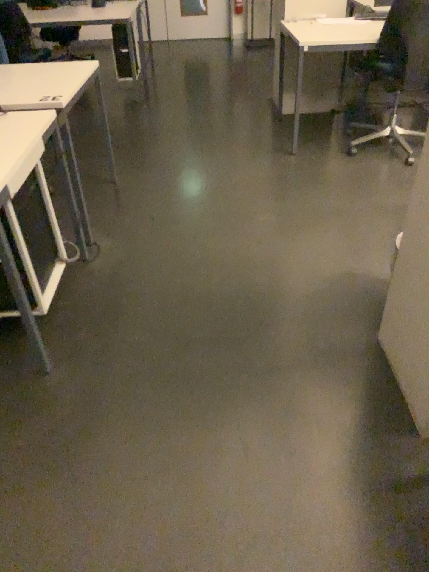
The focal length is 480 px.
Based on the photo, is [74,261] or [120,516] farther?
[74,261]

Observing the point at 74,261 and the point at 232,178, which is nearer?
the point at 74,261

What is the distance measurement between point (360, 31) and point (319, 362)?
260cm

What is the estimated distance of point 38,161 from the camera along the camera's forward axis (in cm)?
177

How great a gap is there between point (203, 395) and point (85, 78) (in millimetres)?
1771

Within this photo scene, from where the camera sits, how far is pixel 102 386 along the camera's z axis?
1.74 m

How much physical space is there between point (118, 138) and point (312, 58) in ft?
5.52

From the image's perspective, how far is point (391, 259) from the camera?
6.37ft

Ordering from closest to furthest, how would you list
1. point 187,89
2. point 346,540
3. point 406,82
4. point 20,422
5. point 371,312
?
1. point 346,540
2. point 20,422
3. point 371,312
4. point 406,82
5. point 187,89

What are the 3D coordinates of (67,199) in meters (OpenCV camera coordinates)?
(-0.73, -0.41, 2.40)

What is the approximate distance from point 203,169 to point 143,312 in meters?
1.50

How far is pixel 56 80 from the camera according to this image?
2443 millimetres

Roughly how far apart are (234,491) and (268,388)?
16.1 inches

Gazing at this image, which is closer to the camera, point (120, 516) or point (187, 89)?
point (120, 516)

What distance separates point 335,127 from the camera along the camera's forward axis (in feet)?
12.5

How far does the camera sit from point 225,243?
250 cm

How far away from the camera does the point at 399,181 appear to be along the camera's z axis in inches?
118

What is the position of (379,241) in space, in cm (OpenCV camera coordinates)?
(85, -20, 244)

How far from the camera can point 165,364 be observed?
1820 mm

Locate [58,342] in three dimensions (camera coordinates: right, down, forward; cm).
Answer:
(-62, 25, 192)

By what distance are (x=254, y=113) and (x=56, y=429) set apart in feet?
10.9

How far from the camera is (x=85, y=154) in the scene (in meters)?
3.58

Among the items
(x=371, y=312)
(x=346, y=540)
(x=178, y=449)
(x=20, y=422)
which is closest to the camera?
(x=346, y=540)
